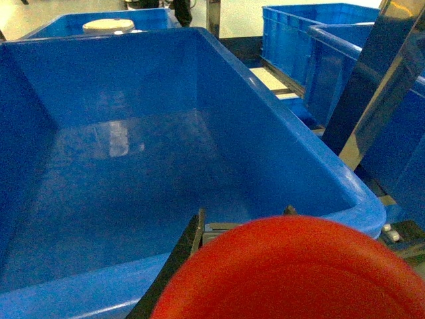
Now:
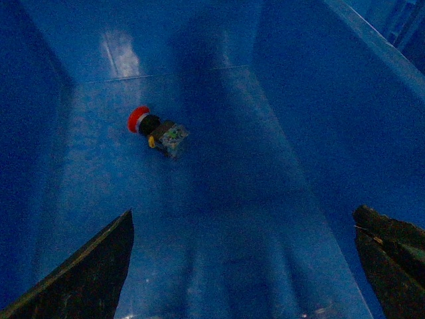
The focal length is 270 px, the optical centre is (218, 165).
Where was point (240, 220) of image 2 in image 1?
[177, 209]
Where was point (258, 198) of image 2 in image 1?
[193, 194]
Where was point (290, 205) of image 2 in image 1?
[218, 197]
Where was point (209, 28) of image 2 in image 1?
[161, 83]
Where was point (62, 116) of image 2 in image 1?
[45, 148]
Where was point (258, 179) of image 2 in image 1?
[195, 182]
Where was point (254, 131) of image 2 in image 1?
[195, 151]
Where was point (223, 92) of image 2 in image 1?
[174, 127]
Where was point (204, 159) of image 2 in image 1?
[154, 171]
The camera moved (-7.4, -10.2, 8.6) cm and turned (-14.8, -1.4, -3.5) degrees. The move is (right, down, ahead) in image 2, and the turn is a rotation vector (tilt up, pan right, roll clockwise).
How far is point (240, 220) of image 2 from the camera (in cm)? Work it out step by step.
Same point in image 1: (177, 209)
Lens distortion: small
Without the rotation = (177, 209) rotated by (14.8, 1.4, 3.5) degrees = (184, 136)
Disparity in y = 136 - 220 = -84 px
Pixels from centre = 136 - 165 = -29 px
Depth = (focal length * move down - pixels from centre * move ahead) / disparity = (270 * (-10.2) - (-29) * 8.6) / (-84) = (-2754 - (-249.4)) / (-84) = -2504.6 / (-84) = 29.8 cm
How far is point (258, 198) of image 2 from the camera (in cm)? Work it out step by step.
Same point in image 1: (193, 194)
Lens distortion: small
Without the rotation = (193, 194) rotated by (14.8, 1.4, 3.5) degrees = (200, 122)
Disparity in y = 122 - 198 = -76 px
Pixels from centre = 122 - 165 = -43 px
Depth = (focal length * move down - pixels from centre * move ahead) / disparity = (270 * (-10.2) - (-43) * 8.6) / (-76) = (-2754 - (-369.8)) / (-76) = -2384.2 / (-76) = 31.4 cm
